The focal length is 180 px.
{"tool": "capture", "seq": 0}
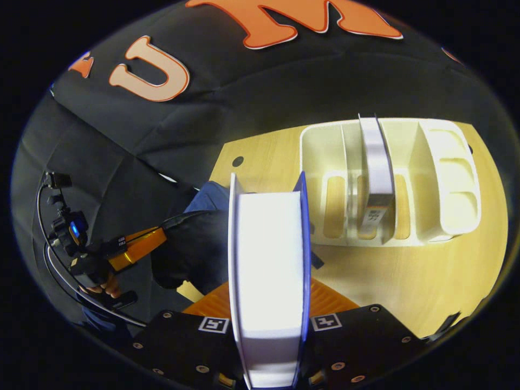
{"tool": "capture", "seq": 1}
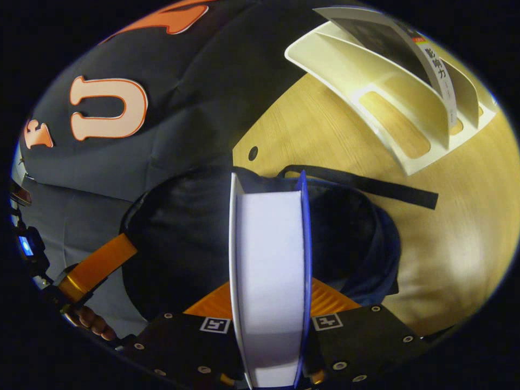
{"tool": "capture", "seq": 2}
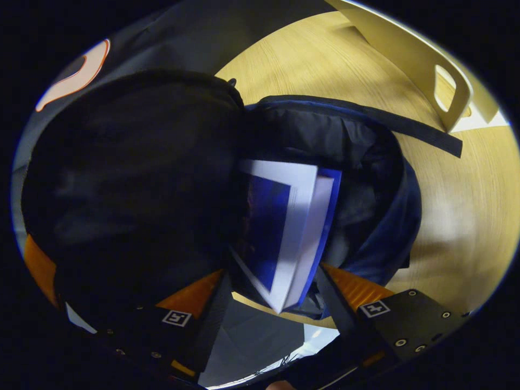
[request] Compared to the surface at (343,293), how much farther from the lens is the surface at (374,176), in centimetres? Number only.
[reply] 8.1
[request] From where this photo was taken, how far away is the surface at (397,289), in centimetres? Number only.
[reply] 14.7
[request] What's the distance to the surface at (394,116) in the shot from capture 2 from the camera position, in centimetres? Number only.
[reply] 14.3
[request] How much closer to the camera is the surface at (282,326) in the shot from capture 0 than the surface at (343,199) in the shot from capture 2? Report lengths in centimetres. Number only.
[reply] 11.7
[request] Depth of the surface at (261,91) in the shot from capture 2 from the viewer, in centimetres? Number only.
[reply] 29.9
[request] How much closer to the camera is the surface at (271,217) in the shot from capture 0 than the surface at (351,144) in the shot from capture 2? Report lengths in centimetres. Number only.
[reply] 7.7
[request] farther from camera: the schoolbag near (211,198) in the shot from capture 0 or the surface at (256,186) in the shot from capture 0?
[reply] surface at (256,186) in the shot from capture 0
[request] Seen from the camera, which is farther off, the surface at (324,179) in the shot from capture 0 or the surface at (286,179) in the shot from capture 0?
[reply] surface at (286,179) in the shot from capture 0
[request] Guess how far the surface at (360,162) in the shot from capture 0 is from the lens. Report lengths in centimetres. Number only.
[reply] 37.5
